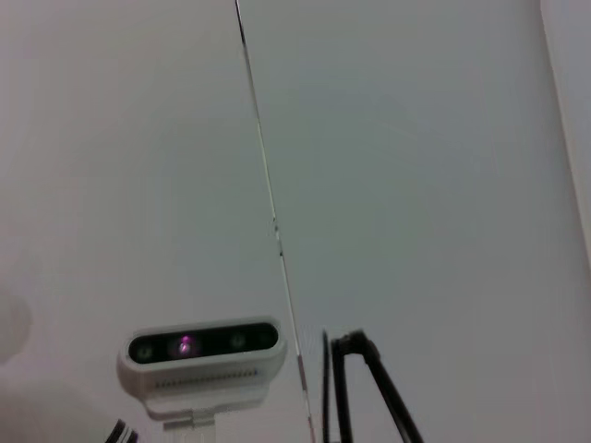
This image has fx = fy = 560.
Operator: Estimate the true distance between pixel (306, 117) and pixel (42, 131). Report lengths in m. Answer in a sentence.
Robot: It comes to 0.27 metres.
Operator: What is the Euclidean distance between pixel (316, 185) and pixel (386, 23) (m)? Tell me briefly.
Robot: ~0.20 metres
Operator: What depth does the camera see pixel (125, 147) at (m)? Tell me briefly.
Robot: About 0.58 metres.
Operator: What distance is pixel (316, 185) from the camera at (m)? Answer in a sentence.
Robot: Pixel (316, 185) sits about 0.61 metres away.
